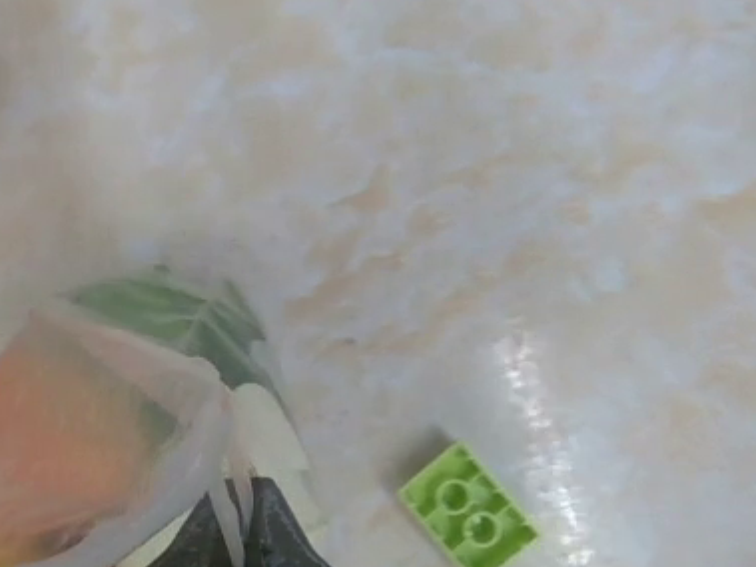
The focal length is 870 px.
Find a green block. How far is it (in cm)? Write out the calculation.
Location: (455, 500)
Edges: (427, 465), (507, 559)
Apparent size = √((507 - 427)² + (559 - 465)²) = 123 px
True size ≈ 4.7 cm
Depth = focal length × true size / apparent size = 870 × 4.7 / 123 = 33.2 cm
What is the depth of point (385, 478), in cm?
35.0
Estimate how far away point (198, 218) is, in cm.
35.7
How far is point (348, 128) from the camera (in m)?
0.35
